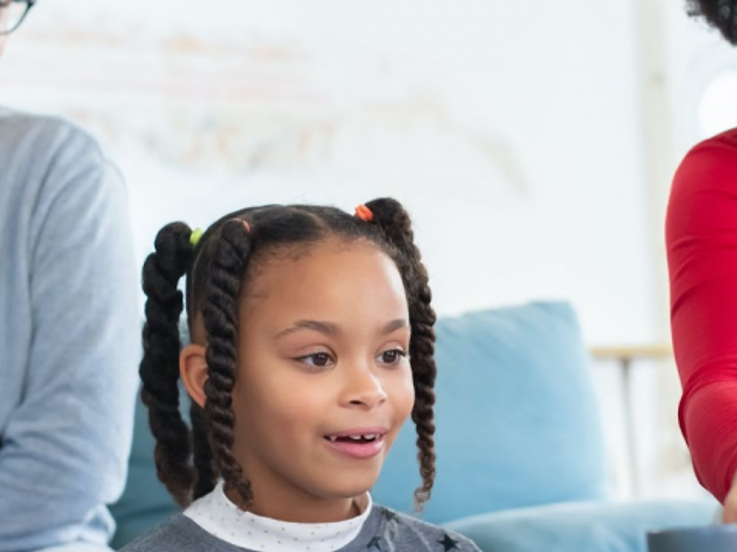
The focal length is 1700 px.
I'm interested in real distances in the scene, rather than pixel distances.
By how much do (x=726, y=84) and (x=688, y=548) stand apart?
11.8 ft

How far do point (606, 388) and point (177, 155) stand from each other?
1.23 m

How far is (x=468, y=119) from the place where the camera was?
3948 millimetres

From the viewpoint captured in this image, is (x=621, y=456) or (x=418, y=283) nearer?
(x=418, y=283)

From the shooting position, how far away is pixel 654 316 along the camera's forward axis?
4.19 metres

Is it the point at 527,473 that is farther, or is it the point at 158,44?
the point at 158,44

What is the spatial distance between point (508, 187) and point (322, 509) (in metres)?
2.57

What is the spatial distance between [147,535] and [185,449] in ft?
0.56

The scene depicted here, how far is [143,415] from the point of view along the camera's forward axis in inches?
99.5

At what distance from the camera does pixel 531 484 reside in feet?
9.08

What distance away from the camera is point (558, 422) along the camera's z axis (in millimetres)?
2863

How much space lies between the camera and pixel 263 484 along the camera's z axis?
1.48 m

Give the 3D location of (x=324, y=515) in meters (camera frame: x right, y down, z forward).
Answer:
(-0.04, 0.21, 1.49)

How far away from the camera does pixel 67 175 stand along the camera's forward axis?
2.13m

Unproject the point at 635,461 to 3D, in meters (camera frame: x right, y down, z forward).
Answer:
(0.65, 0.45, 4.12)

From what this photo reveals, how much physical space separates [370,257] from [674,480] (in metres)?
2.83

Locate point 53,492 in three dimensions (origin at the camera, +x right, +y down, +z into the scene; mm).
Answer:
(-363, 250, 1978)

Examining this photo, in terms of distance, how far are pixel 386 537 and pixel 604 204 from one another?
2720 mm

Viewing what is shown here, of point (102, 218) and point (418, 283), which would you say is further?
point (102, 218)

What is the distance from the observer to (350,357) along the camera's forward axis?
1446 millimetres

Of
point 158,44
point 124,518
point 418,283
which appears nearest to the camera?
point 418,283

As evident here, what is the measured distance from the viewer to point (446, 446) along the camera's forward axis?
8.87 feet

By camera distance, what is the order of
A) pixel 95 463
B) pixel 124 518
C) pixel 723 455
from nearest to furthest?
pixel 723 455
pixel 95 463
pixel 124 518
